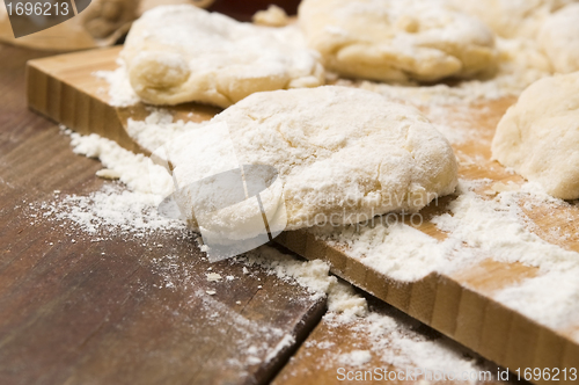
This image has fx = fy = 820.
1. Which one's further back, the large piece of dough seen at column 212, row 57 or the raw dough seen at column 324, row 155? Reply in plain English.
The large piece of dough, I'd say.
2. Is it more than 0.48 m from the camera to point column 214, row 146? Answer yes or no.
No.
3. For this image, determine the depth of point column 45, row 95. Reply in plain English.
Depth: 0.440 m.
4. Give the depth of point column 440, row 282 relative to the camera. Reply in plain English.
Looks like 0.317 m.
5. What distance is point column 160, row 206 from the camera at? Reply in plain English.
Around 0.374 m.
6. Measure how far the large piece of dough seen at column 212, row 57 and the raw dough seen at column 324, row 155 are from each other. Reply in plain English.
It comes to 0.100 m.
7. How far off is point column 214, row 146 from point column 45, row 95? Reply in plain English.
It's about 0.137 m.
